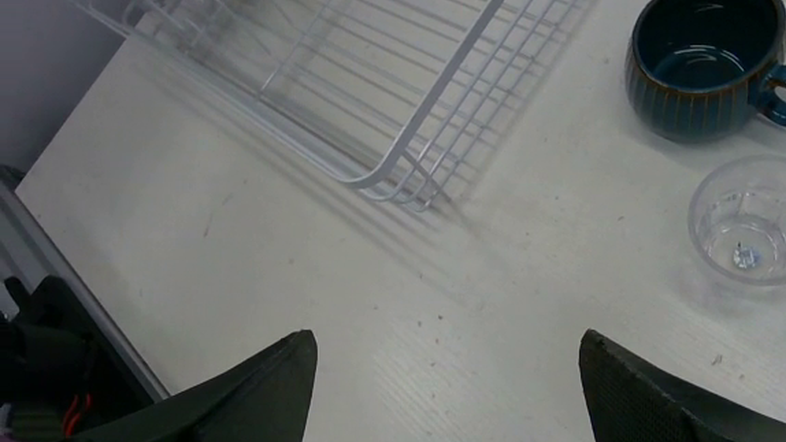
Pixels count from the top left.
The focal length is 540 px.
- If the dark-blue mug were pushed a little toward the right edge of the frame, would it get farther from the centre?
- yes
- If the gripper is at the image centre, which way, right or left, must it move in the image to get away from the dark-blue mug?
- left
